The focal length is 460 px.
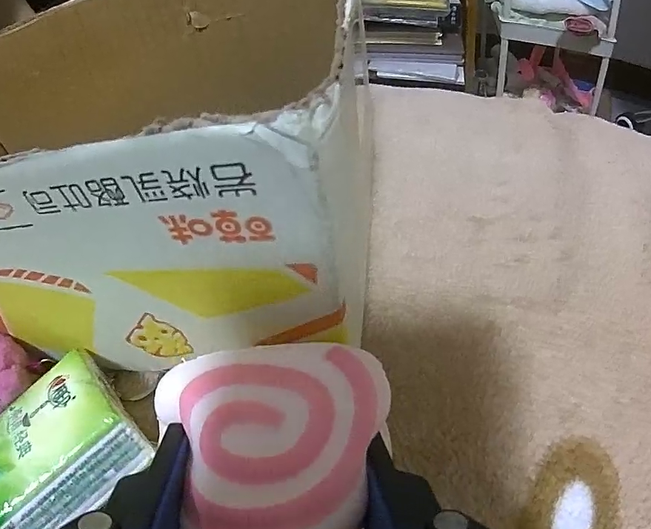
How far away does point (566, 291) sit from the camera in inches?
6.97

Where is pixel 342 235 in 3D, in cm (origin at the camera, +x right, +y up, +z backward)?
(0.4, 0.7, -10.8)

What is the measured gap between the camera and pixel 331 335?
0.128 metres

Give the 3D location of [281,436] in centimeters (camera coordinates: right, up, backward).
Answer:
(-1.0, -4.0, -10.0)

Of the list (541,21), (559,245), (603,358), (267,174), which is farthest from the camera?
(541,21)

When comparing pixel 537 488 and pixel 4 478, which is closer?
pixel 4 478

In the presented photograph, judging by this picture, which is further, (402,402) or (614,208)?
(614,208)

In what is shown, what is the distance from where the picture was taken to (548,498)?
0.425 ft

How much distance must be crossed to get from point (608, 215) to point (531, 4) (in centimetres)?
54.9

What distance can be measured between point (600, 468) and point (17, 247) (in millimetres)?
204

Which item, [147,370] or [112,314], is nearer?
[112,314]

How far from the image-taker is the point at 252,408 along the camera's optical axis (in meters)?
0.105

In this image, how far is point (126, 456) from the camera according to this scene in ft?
0.374

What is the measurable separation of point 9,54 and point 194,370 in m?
0.221

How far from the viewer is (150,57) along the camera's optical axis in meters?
0.204

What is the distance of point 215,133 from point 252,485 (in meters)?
0.074

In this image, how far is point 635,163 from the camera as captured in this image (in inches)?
8.95

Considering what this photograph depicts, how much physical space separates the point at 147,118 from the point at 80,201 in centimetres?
16.5

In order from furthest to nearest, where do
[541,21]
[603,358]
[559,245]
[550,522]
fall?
1. [541,21]
2. [559,245]
3. [603,358]
4. [550,522]

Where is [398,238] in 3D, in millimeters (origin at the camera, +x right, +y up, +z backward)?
(33, 12, -203)

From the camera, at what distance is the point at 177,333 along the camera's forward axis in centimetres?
13.6

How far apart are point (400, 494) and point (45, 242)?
0.346 feet

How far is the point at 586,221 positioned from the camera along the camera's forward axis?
0.655 ft
